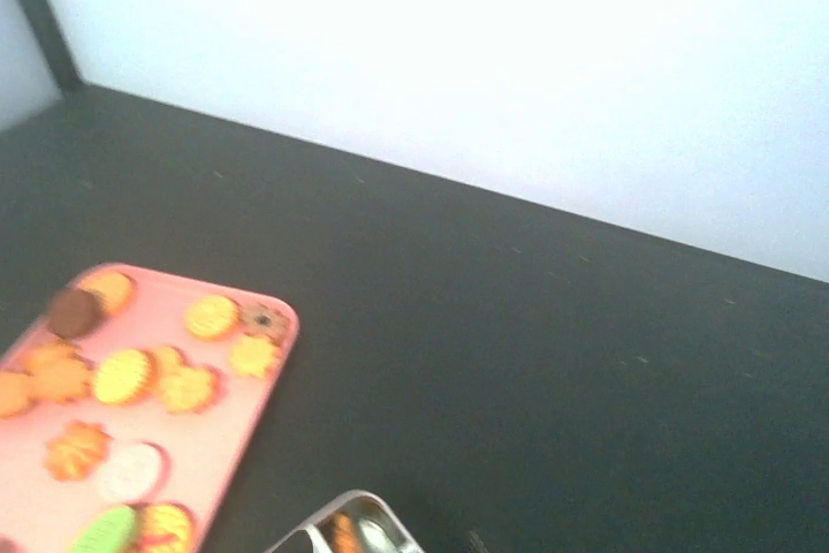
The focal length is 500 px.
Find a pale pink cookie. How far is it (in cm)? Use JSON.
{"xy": [130, 475], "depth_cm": 35.1}
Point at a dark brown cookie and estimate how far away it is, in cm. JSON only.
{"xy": [73, 308], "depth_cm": 42.9}
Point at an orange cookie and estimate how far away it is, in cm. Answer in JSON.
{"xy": [1, 400], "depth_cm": 37.7}
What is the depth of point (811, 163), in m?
0.476
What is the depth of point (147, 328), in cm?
44.5
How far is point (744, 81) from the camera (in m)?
0.451
